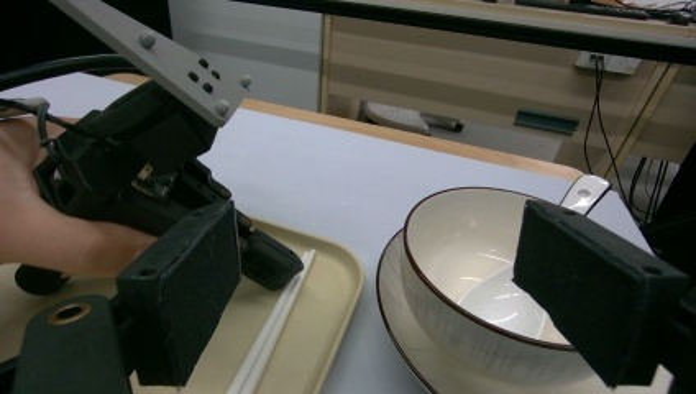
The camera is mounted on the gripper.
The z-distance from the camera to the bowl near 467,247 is 0.7 feet.
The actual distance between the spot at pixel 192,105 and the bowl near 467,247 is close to 0.6 feet.
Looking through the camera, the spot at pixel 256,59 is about 4.9 feet away.
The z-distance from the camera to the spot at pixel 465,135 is 6.4 feet.
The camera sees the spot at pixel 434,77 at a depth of 4.4 feet.
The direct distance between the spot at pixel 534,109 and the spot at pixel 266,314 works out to 4.3 feet.
